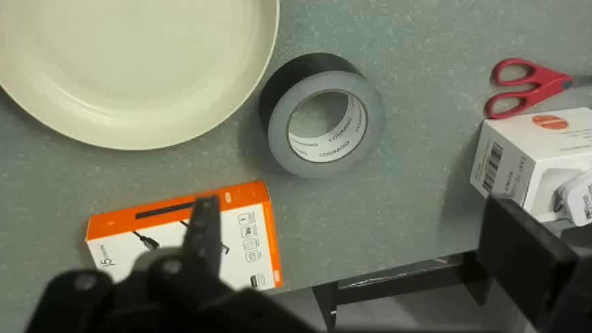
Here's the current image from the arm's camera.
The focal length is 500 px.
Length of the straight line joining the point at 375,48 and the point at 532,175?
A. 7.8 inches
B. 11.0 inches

A

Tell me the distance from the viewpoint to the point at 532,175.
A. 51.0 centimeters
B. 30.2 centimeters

A

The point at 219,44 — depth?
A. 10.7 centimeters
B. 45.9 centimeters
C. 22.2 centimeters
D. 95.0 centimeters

B

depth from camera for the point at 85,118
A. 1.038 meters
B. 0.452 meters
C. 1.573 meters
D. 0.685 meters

B

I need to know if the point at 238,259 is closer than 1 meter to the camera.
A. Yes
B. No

A

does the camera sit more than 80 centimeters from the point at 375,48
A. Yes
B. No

B

